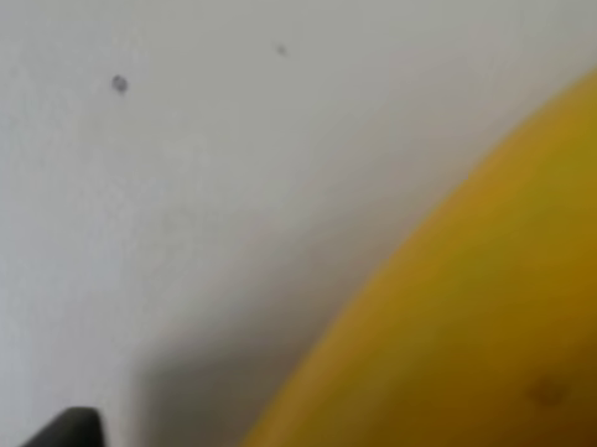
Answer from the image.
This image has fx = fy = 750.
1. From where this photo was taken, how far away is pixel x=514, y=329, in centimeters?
Roughly 9.9cm.
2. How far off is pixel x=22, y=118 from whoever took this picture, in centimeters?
Roughly 13.1cm from the viewpoint.
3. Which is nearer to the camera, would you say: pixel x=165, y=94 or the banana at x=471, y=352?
The banana at x=471, y=352 is closest.
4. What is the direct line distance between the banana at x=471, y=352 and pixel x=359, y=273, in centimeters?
Estimated: 3.8cm.
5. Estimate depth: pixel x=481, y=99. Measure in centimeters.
Roughly 12.7cm.
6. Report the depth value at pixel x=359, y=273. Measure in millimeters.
Pixel x=359, y=273 sits about 135mm away.
